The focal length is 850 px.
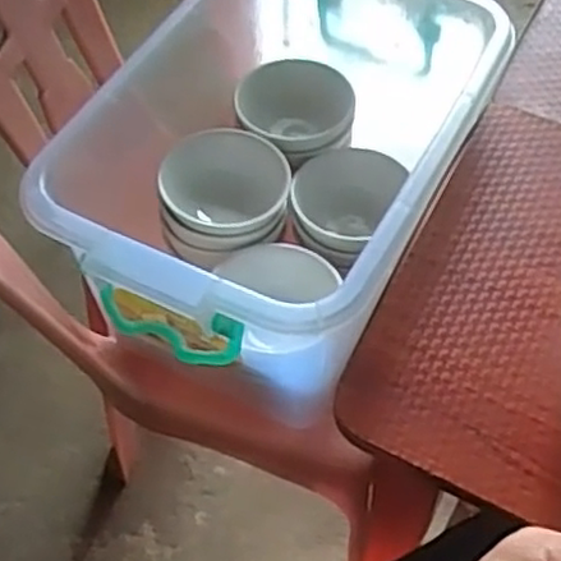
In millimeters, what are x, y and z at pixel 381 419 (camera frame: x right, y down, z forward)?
(60, 82, 504)

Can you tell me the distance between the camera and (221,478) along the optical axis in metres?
1.055

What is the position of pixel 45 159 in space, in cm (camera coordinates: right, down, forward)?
(-14.7, -7.6, 53.7)

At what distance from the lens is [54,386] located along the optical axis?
1085 mm

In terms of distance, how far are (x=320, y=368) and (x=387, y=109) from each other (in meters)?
0.268

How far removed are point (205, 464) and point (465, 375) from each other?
23.80 inches

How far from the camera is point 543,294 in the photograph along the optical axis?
1.809 feet

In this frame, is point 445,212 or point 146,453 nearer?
point 445,212

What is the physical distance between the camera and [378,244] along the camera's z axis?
493 millimetres

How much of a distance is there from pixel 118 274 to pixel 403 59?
1.055 ft

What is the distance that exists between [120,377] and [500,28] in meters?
0.374

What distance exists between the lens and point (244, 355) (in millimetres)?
567

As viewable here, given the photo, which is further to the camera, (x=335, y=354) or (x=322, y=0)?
(x=322, y=0)

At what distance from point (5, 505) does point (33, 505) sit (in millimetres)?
33

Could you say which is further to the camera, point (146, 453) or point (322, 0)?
point (146, 453)

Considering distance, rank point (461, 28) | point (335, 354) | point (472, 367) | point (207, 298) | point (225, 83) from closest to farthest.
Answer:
point (207, 298)
point (472, 367)
point (335, 354)
point (461, 28)
point (225, 83)

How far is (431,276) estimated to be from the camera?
557 mm

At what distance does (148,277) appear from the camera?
0.493 m

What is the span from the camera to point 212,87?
27.49 inches

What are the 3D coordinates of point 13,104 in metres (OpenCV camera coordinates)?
(-0.193, -0.127, 0.620)

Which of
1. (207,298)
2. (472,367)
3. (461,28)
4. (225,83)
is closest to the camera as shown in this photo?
(207,298)

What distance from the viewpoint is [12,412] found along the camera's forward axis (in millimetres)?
1086

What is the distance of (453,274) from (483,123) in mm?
133
